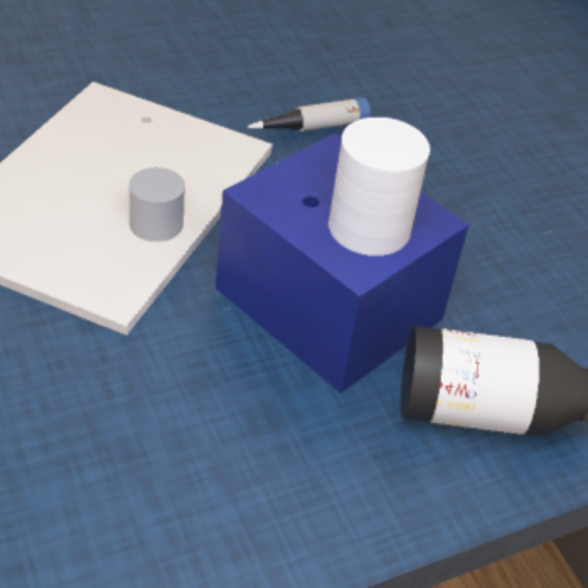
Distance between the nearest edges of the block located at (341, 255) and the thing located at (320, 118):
10.2 centimetres
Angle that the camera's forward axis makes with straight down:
45 deg
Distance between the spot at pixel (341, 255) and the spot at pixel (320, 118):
23.0 centimetres
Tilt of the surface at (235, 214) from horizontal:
90 deg
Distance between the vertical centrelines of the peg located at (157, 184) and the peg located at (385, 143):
14.3 centimetres
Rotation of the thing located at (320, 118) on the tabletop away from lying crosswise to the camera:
22 deg
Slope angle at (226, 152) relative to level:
0 deg
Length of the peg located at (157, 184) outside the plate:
3.3 centimetres
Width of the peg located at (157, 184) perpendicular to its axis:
3.5 centimetres
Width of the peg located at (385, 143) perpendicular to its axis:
4.6 centimetres
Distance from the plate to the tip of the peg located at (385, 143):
5.9 centimetres
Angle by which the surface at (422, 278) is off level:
90 deg
